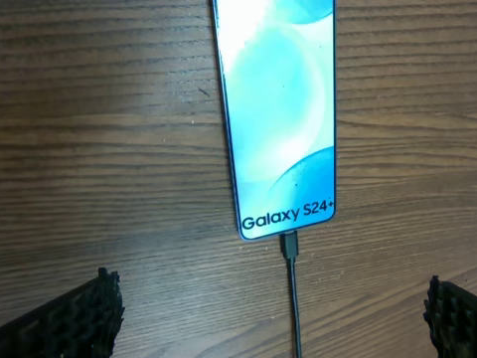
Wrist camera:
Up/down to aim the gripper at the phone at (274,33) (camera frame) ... up
